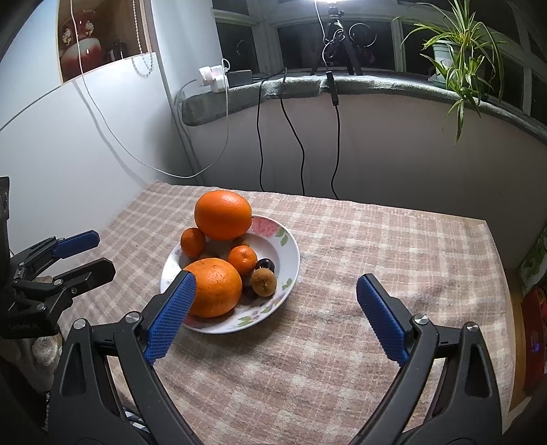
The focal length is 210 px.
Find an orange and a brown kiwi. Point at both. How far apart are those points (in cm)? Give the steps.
Orange: pixel (219, 283), depth ≈ 18.6 cm
Brown kiwi: pixel (263, 278), depth ≈ 20.5 cm
Offset in the image plane ≈ 4.0 cm
Depth offset = 20.5 - 18.6 = 1.9 cm
Total distance = sqrt(offset in the image plane^2 + depth offset^2) = sqrt(4.0^2 + 1.9^2) = 4.4 cm
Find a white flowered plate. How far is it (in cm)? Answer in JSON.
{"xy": [268, 238], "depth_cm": 27.8}
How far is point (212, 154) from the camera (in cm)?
59.5
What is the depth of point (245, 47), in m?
0.843
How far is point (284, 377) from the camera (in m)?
0.155
